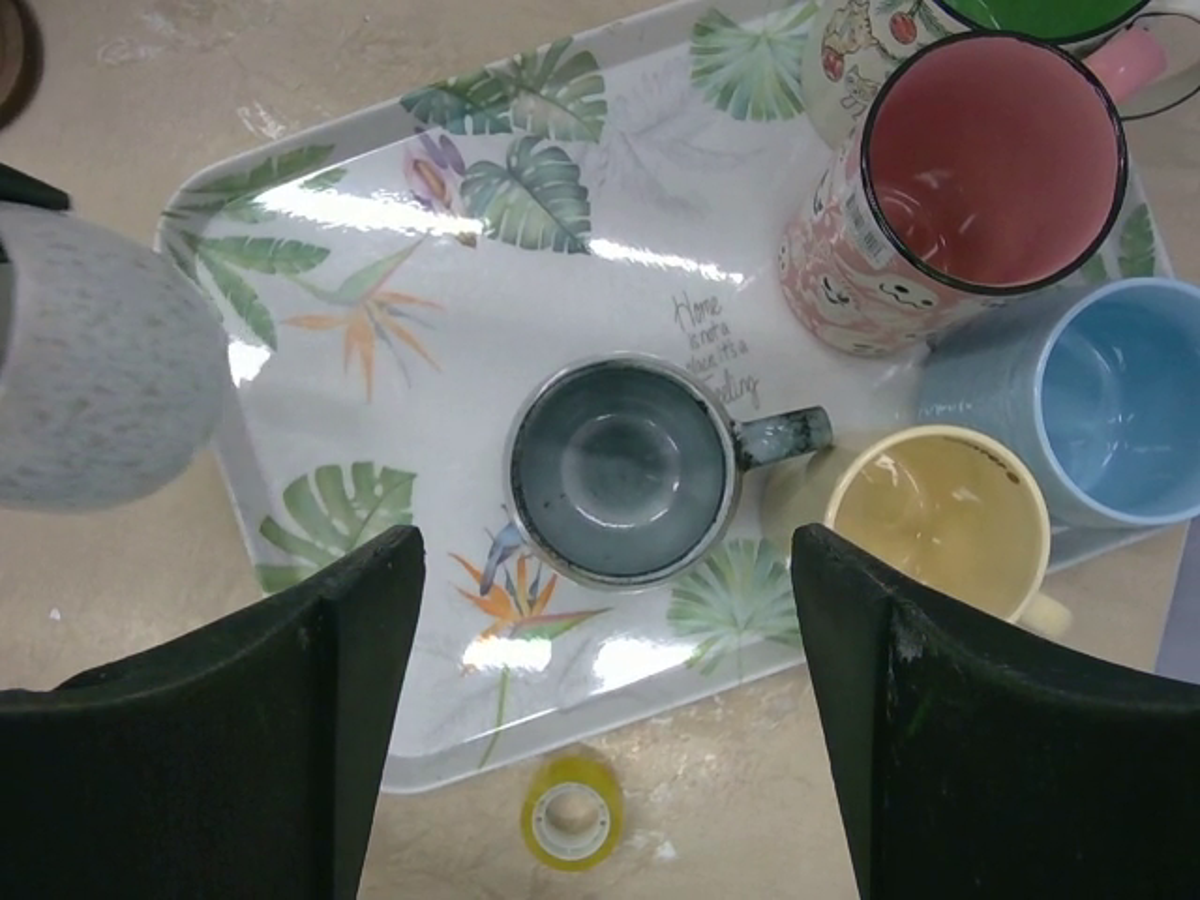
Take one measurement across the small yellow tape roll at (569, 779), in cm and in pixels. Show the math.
True span ≈ 4.6 cm
Edge pixels: (522, 813), (621, 813)
Apparent span = 621 − 522 = 99 px
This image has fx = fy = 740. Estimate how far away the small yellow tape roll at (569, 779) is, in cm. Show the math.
Distance from the camera = focal length × true span / apparent span = 740 × 4.6 / 99 = 34.4 cm
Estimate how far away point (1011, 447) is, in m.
0.278
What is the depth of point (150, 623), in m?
0.354
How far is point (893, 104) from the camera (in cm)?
24.4
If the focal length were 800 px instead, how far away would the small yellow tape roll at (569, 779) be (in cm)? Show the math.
Distance from the camera = focal length × true span / apparent span = 800 × 4.6 / 99 = 37.2 cm
